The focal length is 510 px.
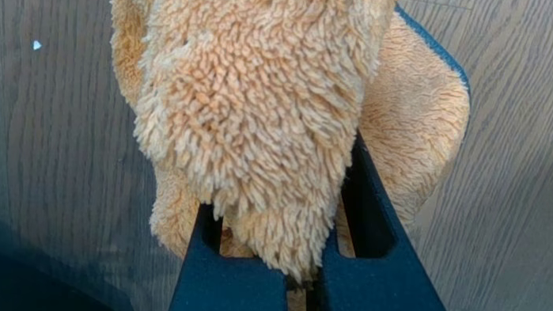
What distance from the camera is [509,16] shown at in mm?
407

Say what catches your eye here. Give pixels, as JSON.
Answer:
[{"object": "cloth", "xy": [262, 52]}]

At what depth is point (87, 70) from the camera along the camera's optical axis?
418 millimetres

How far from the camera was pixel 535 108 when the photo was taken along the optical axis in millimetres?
442

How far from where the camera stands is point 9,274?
486 millimetres

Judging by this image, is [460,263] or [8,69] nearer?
[8,69]

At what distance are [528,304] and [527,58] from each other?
0.258m

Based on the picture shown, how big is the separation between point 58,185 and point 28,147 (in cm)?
4.6

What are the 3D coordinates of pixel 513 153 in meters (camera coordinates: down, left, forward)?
(-0.002, -0.206, 0.460)

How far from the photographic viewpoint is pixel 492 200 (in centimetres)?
48.1

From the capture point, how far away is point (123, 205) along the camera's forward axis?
0.484 meters

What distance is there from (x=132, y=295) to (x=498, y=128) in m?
0.393

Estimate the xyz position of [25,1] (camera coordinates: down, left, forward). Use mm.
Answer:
(-123, 202, 388)

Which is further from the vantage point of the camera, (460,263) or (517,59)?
(460,263)

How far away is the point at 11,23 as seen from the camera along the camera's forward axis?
0.396 m

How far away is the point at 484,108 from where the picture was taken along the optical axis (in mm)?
441

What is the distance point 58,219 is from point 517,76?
439 millimetres
